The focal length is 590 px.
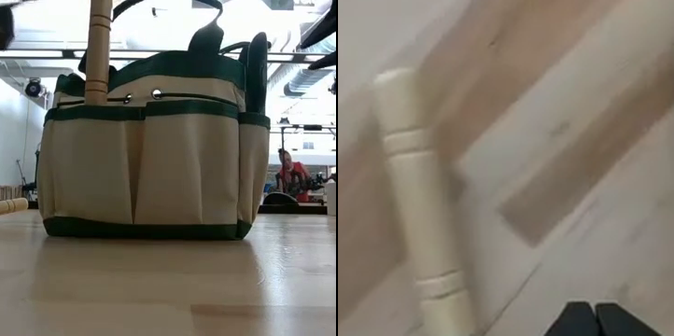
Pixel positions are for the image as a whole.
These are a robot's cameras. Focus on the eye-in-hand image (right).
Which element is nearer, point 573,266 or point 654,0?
point 573,266

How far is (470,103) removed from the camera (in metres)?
0.226

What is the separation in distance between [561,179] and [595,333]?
0.467 feet

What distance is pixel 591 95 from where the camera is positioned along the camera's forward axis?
233 mm

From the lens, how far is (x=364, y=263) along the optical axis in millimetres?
212

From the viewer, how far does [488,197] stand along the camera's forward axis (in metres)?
0.221

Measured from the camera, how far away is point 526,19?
0.767ft

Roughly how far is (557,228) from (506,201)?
2.2cm

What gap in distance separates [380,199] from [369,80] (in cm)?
4.4

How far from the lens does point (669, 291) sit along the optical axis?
225 mm

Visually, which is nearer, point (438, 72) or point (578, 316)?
point (578, 316)

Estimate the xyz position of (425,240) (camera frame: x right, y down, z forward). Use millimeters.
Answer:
(-27, 25, 197)

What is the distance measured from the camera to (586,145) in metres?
0.229

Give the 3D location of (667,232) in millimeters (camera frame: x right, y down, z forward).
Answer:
(64, 26, 228)

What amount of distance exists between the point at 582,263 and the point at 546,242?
0.053 ft

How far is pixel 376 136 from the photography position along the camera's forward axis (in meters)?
0.220

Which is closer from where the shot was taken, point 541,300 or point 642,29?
point 541,300
